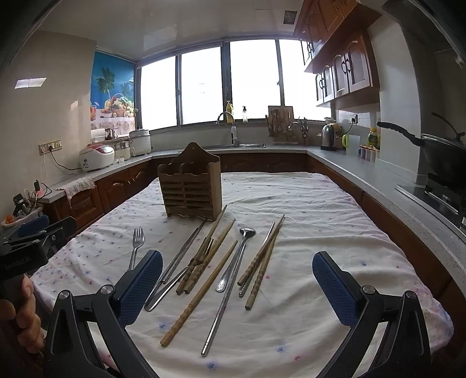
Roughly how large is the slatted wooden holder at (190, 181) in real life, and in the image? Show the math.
Real span ≈ 18.5 cm
Opposite edges: (188, 144), (191, 216)
Span in the image = √((191 − 188)² + (216 − 144)²) = 72 px
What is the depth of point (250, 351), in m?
0.137
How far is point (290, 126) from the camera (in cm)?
162.1
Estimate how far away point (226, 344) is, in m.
0.148
